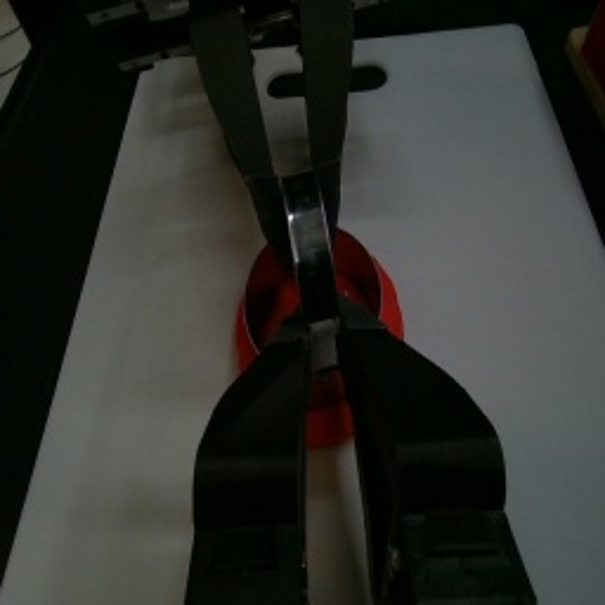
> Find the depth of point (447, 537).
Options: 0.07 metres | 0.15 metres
0.07 metres
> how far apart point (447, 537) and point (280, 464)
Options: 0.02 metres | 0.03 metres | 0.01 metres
0.03 metres
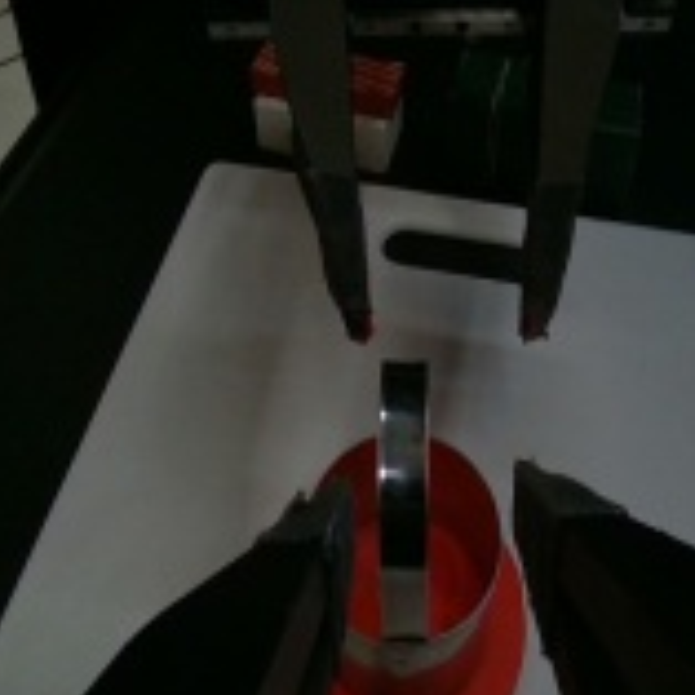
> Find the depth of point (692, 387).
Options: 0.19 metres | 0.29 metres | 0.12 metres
0.29 metres
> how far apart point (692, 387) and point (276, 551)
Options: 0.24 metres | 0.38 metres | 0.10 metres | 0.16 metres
0.24 metres
